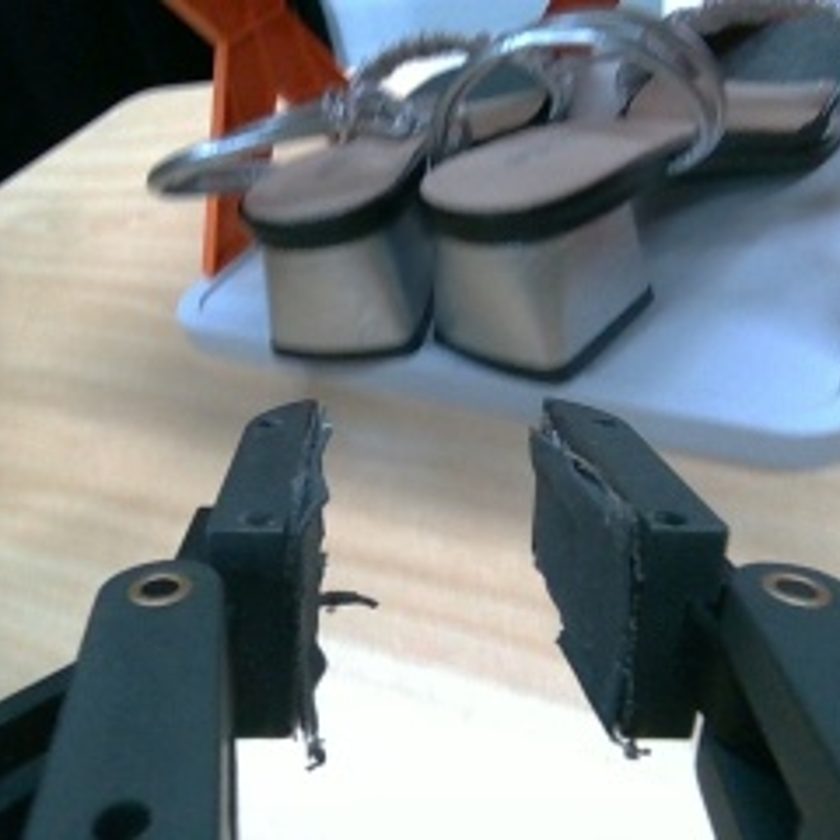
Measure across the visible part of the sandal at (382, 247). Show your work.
True size: about 7.4 cm
Opposite edges: (312, 103), (424, 333)
Size in the image = sqrt((424 - 312)^2 + (333 - 103)^2) = 256 px
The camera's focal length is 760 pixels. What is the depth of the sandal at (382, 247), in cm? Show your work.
Distance from the camera = focal length * true size / size in the image = 760 * 7.4 / 256 = 22.0 cm
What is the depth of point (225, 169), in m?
0.234
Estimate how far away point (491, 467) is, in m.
0.212
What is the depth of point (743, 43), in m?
0.331
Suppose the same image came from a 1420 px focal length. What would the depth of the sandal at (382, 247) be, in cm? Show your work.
Distance from the camera = focal length * true size / size in the image = 1420 * 7.4 / 256 = 41.0 cm
